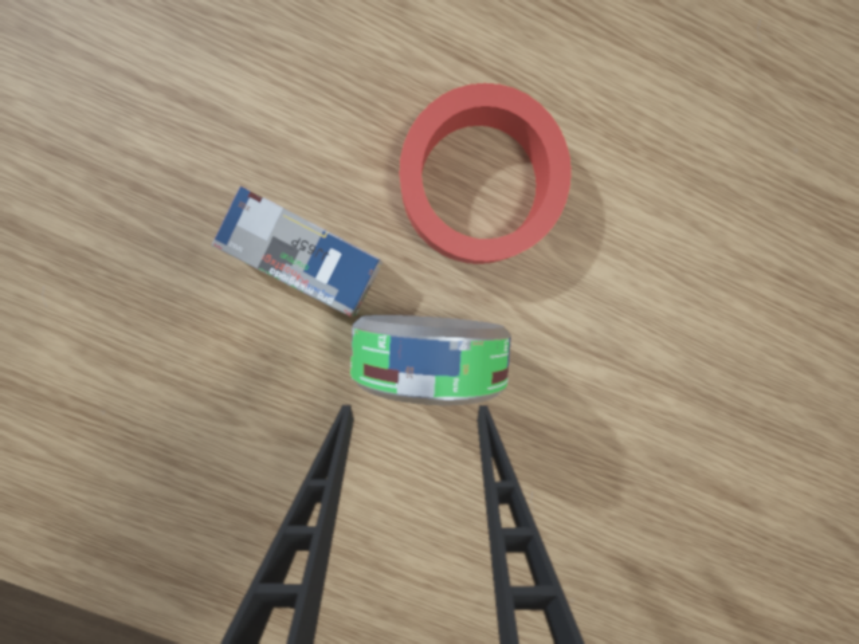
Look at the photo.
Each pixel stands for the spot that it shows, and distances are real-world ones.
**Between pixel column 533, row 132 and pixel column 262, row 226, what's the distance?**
16.9 cm

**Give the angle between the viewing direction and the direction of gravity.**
5 deg

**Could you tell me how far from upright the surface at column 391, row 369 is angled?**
64 deg

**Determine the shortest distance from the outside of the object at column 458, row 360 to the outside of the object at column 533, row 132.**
3.7 cm

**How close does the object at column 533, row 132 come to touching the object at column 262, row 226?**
2.9 cm

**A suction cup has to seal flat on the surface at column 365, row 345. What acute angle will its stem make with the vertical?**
50 deg

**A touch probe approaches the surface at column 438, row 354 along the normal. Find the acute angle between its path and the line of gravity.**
2 deg

